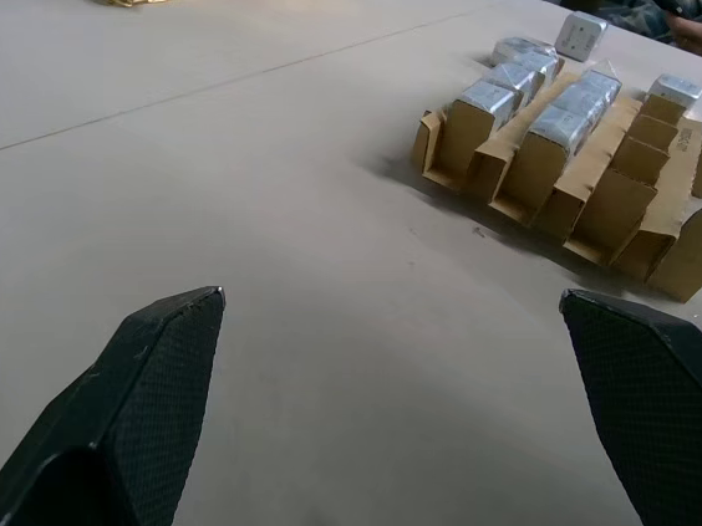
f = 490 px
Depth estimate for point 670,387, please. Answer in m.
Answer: 0.068 m.
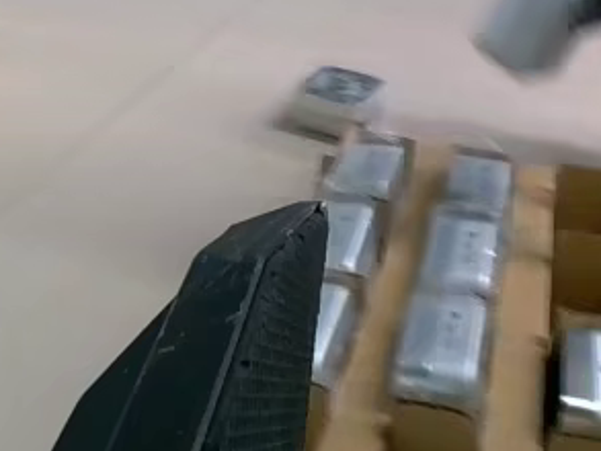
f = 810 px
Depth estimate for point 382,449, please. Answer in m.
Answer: 0.235 m.
